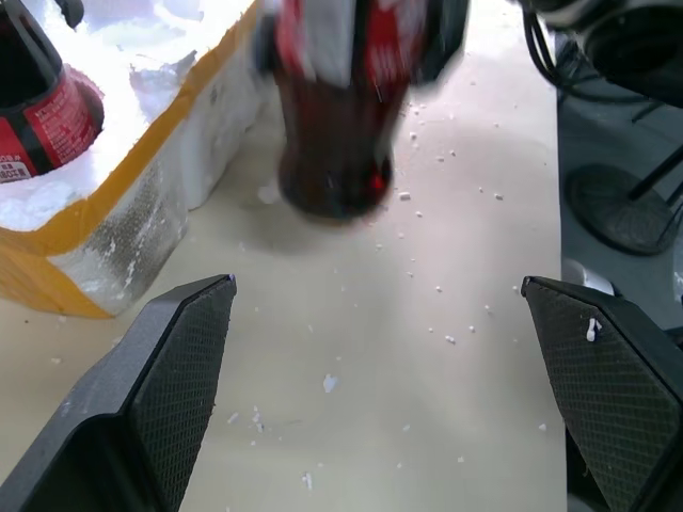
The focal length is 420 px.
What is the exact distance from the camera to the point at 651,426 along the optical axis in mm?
61

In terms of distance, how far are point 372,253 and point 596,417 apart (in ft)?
0.64

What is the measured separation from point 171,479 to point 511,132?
370 millimetres

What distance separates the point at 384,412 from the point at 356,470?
0.103ft

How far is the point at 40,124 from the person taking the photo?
5.71 inches

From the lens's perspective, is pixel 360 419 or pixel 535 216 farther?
pixel 535 216

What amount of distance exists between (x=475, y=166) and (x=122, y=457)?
1.037 feet

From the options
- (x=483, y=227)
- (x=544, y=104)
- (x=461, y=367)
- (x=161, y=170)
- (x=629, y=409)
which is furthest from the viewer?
(x=544, y=104)

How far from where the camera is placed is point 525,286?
105mm

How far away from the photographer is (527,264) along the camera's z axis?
0.28 meters

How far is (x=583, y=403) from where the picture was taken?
78 millimetres

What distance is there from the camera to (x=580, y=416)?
0.08 m

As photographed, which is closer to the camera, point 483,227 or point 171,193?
point 171,193

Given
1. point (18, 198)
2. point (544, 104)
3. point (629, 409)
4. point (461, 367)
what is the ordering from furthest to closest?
point (544, 104) → point (461, 367) → point (18, 198) → point (629, 409)

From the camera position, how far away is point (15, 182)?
0.467ft

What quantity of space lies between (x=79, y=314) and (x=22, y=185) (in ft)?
0.28

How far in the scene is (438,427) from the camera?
0.707 feet

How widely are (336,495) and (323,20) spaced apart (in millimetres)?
190

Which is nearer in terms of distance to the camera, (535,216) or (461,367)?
(461,367)

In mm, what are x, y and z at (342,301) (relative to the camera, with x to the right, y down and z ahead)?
(0, 25, 243)

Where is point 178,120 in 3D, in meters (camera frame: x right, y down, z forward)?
(-0.072, -0.061, 0.185)

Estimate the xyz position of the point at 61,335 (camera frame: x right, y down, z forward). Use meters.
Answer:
(-0.138, 0.039, 0.206)

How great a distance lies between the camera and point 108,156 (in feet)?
0.51
